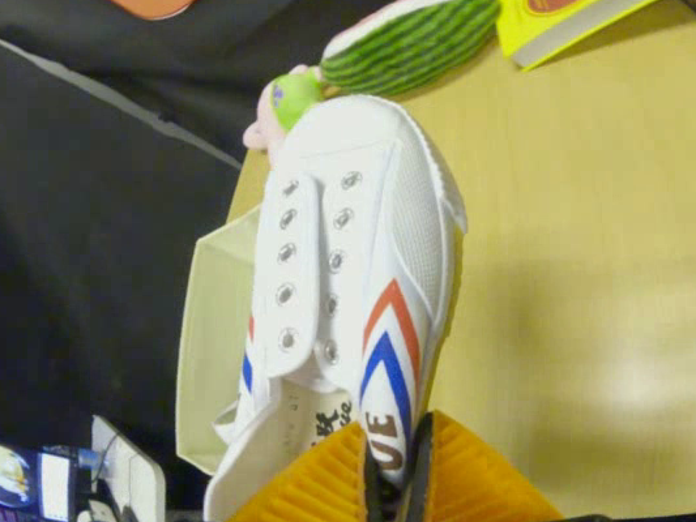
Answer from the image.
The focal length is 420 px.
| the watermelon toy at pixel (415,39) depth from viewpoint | 463mm |
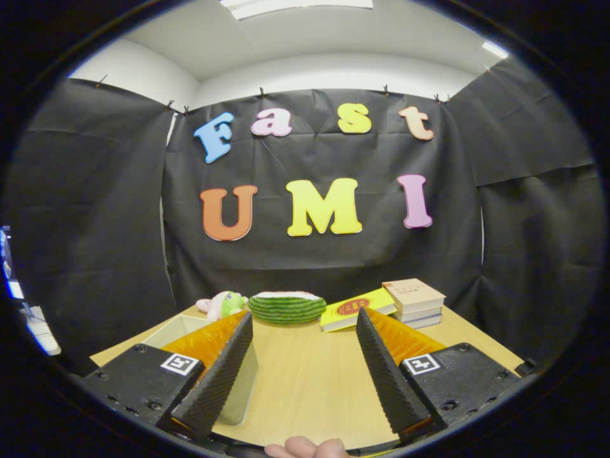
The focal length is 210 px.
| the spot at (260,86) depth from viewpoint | 1038mm |
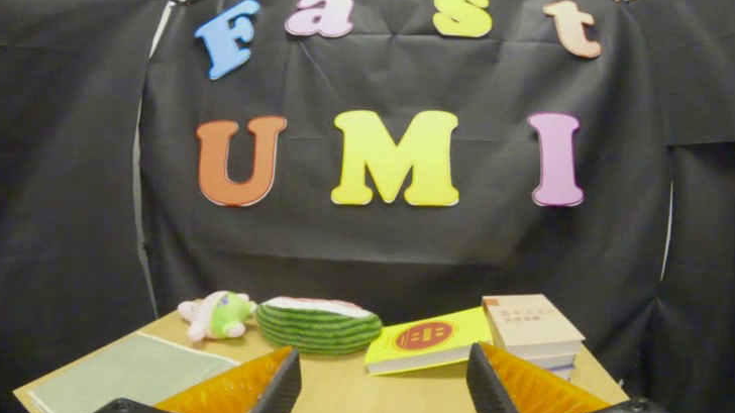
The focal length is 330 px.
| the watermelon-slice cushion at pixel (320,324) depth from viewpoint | 625mm |
